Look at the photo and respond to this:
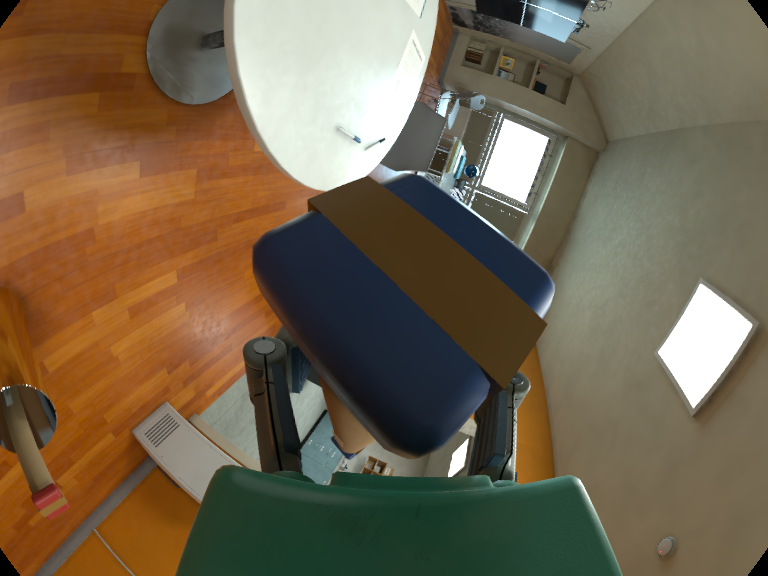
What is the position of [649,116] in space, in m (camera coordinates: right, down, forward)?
(2.797, -1.806, 1.568)

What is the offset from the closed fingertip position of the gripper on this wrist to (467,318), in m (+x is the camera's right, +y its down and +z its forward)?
(0.017, -0.016, -0.064)

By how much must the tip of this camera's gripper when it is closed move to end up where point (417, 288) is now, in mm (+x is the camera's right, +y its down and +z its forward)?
(6, -23, -61)

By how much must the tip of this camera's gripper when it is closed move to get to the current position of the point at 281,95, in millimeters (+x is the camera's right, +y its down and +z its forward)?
(-164, -328, 224)

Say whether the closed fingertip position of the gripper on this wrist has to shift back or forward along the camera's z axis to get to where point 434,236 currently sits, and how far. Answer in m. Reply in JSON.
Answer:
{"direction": "back", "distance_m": 0.049}

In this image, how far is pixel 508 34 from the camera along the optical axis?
2.38 meters

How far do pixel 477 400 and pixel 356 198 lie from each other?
6.4 cm

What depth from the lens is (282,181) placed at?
5.004 ft

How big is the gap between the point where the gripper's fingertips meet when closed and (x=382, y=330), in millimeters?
69

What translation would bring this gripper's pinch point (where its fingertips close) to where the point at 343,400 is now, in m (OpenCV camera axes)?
(-0.011, 0.003, -0.065)

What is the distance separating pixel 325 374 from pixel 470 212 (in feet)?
0.22

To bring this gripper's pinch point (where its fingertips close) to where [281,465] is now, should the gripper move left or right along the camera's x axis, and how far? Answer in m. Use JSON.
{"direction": "left", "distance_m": 0.026}

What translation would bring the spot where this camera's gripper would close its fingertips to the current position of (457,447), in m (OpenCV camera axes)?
(1.285, 2.769, 4.107)

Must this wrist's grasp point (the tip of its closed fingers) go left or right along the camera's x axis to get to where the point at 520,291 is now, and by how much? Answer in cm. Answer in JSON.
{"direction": "right", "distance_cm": 3.5}

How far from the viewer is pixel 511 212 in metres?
4.13

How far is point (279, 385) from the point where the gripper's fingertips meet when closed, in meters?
0.06

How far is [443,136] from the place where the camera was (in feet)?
7.29

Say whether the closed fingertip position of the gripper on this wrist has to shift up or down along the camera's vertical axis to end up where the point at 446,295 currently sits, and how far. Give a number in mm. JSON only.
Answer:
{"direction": "up", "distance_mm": 21}

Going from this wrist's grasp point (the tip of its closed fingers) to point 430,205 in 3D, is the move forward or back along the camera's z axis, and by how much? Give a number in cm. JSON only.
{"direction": "back", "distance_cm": 4.1}

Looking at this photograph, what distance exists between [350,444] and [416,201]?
27.4 centimetres
